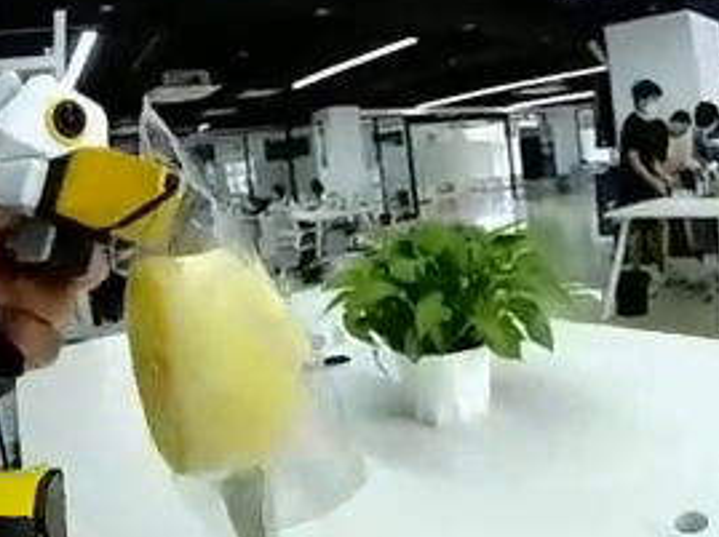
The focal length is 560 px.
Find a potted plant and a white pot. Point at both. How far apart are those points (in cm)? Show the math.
Potted plant: pixel (447, 297), depth ≈ 79.9 cm
White pot: pixel (447, 386), depth ≈ 83.0 cm
Offset in the image plane ≈ 14.1 cm
Depth offset = 83.0 - 79.9 = 3.1 cm
Straight-line distance = √(offset in the image plane² + depth offset²) = √(14.1² + 3.1²) = 14.4 cm
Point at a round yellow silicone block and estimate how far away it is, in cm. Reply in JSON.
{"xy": [217, 343], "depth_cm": 14.5}
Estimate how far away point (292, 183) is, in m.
6.080
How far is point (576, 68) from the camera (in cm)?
580.7
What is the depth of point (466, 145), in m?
5.921
